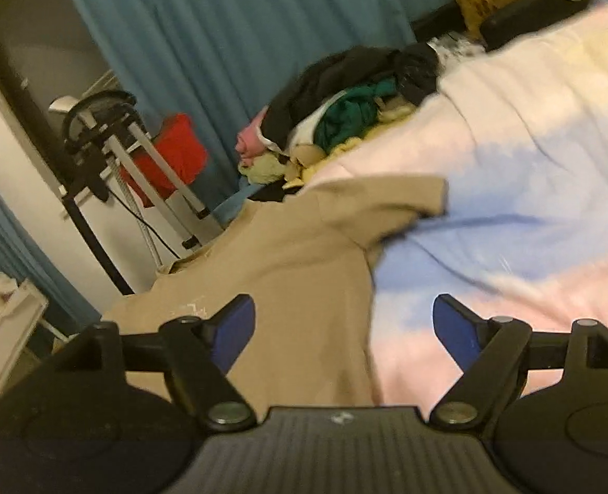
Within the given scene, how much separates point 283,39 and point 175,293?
119.0 centimetres

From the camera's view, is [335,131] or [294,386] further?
[335,131]

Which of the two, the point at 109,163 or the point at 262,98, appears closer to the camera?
the point at 109,163

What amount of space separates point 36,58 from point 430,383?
2074mm

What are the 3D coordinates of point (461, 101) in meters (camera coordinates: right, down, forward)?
(0.221, -0.205, 0.490)

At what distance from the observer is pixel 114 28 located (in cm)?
121.7

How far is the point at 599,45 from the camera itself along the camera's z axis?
389 millimetres

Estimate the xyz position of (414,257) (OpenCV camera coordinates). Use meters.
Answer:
(0.106, 0.011, 0.365)

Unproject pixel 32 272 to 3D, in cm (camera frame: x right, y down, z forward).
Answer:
(-139.5, 16.3, 163.1)

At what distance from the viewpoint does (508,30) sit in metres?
0.80

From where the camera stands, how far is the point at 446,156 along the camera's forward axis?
0.44 meters

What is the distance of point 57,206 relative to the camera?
1.63m

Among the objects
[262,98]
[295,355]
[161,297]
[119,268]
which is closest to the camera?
[295,355]

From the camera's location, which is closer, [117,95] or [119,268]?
[117,95]

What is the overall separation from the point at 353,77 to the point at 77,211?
3.162 feet

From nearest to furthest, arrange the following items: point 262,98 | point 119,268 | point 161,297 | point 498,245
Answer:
point 498,245
point 161,297
point 262,98
point 119,268

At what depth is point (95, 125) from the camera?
95.1 centimetres

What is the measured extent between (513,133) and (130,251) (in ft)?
5.69

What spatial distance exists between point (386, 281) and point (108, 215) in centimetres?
164.1

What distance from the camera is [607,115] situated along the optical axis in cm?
30.9

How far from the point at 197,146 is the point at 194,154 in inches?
1.24

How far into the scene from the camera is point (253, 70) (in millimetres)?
1419

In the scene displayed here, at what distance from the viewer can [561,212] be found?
0.29 metres
